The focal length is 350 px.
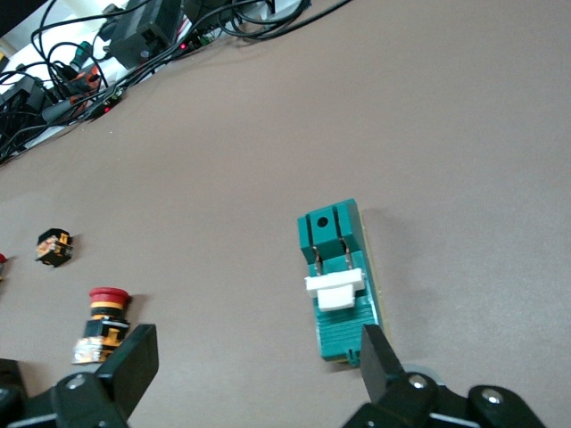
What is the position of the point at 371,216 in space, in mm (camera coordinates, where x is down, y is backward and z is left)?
(-1, -295, -71)

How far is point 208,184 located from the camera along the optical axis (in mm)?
412

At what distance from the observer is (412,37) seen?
14.79 inches

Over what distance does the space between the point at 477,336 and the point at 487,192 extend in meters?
0.11

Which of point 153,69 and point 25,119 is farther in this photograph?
point 25,119

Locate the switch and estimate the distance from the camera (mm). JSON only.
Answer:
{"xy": [339, 281], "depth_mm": 226}

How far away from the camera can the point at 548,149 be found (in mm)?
255

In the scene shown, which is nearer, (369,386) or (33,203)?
(369,386)

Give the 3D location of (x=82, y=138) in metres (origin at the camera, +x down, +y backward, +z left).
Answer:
(-0.148, -0.641, 0.384)

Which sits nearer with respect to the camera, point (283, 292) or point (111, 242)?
point (283, 292)

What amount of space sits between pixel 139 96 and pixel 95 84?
0.587 feet

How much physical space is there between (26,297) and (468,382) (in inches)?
21.29

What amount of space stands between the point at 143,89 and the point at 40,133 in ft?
1.02

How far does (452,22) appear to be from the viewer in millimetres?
359

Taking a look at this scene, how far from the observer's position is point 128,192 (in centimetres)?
48.3

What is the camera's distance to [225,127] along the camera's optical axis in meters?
0.45

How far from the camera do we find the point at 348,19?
17.48 inches

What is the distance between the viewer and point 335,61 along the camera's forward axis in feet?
1.36
